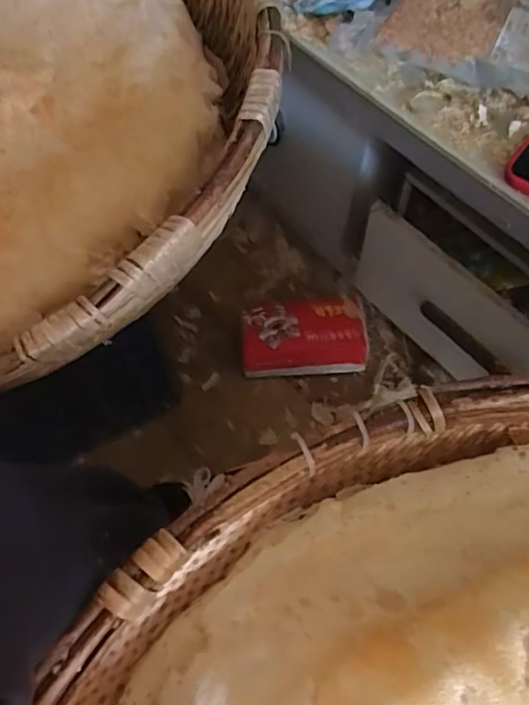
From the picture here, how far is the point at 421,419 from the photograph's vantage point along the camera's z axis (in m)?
0.378

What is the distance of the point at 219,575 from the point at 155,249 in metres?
0.236

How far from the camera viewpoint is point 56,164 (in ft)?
1.794

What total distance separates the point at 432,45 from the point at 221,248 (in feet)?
1.647

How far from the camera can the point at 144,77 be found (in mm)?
591

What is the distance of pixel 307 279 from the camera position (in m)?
0.913

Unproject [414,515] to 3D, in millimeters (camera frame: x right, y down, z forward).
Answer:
(103, 112, 402)

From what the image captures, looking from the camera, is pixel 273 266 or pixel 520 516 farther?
pixel 273 266

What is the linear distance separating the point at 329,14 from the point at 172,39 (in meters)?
0.168

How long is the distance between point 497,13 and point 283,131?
12.21 inches

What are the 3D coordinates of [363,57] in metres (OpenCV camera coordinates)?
(0.100, -0.298, 0.565)

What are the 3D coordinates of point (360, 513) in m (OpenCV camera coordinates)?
(0.066, 0.110, 0.403)

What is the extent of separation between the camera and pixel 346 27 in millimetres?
558

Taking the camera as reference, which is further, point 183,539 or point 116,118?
point 116,118

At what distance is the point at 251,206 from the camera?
0.941m

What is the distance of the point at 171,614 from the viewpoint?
1.346 ft

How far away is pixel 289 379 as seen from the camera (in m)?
0.854

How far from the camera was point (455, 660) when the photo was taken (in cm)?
32.0

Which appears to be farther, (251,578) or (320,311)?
(320,311)

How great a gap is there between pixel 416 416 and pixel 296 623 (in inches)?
5.86

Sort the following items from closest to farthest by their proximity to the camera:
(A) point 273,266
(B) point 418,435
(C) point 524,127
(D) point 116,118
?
(B) point 418,435
(C) point 524,127
(D) point 116,118
(A) point 273,266

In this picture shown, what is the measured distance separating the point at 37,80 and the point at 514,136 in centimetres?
49.2

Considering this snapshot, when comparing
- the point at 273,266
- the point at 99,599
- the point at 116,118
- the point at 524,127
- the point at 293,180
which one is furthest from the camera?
the point at 273,266
